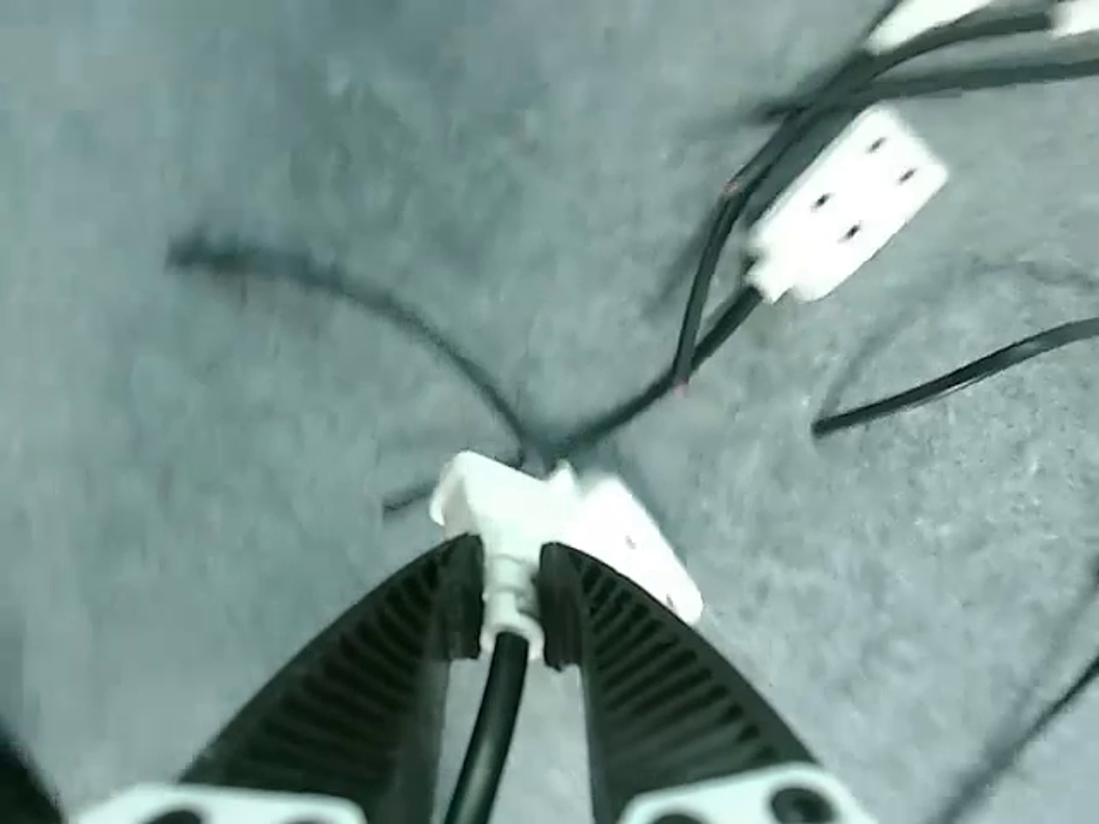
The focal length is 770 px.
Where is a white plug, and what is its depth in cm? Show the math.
Pixel: (871, 181)
Opposite edges: (800, 176), (876, 252)
Size in pixels = √((876 - 800)² + (252 - 176)²) = 107 px
Physical size ≈ 3.0 cm
Distance = focal length · physical size / size in pixels = 770 · 3.0 / 107 = 21.6 cm
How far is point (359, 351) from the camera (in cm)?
21.6
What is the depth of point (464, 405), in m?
0.221
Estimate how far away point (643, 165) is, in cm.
22.3
